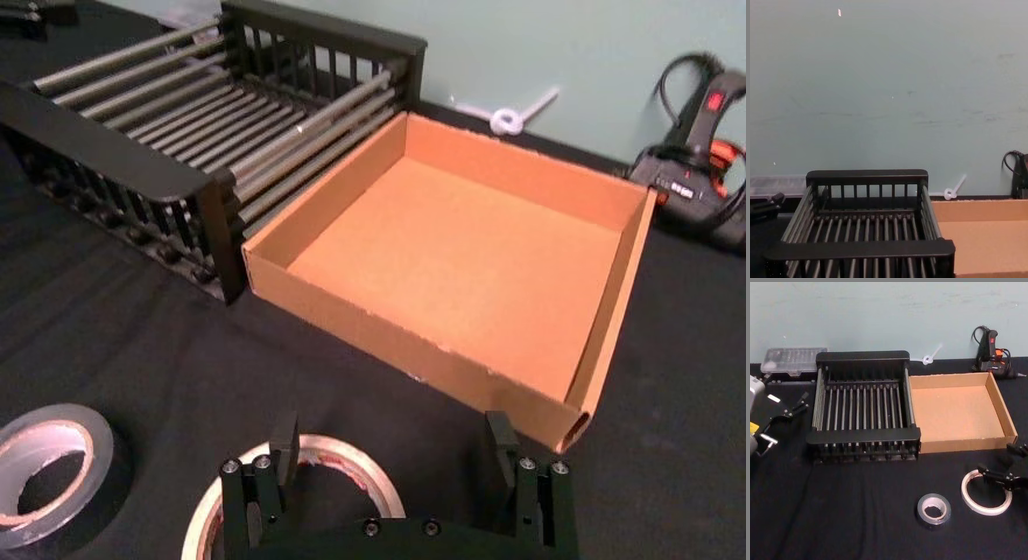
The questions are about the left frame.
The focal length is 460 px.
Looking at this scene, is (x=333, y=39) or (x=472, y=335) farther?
(x=333, y=39)

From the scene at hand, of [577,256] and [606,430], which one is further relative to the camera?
[577,256]

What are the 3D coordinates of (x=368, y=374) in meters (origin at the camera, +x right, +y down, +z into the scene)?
(-0.004, 0.048, 0.251)

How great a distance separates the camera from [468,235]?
33.2 cm

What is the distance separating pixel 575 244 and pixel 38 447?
0.336m

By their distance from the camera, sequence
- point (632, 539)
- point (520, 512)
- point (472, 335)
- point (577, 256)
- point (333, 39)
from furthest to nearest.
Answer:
point (333, 39) > point (577, 256) > point (472, 335) > point (632, 539) > point (520, 512)

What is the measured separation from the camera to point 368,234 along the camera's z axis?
330 mm

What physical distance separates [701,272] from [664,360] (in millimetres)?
93

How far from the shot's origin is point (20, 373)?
248 mm

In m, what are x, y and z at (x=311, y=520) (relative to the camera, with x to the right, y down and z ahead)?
(-0.029, 0.103, 0.200)

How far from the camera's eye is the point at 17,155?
1.163 feet

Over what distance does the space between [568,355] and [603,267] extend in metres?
0.086

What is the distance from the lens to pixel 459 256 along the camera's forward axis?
31.6cm

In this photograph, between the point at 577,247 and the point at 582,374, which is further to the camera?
the point at 577,247

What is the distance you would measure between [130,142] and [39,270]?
4.93 inches

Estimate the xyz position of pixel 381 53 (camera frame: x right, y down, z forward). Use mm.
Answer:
(5, -186, 364)

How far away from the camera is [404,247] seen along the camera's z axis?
32.1 centimetres

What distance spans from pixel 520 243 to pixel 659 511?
0.183 meters

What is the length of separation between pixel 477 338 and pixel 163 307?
19.2 cm

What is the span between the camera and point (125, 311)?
0.280 meters

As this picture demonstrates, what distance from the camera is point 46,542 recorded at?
0.569ft

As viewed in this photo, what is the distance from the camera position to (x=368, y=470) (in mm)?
207

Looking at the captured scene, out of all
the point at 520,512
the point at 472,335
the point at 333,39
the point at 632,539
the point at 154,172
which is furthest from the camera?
the point at 333,39
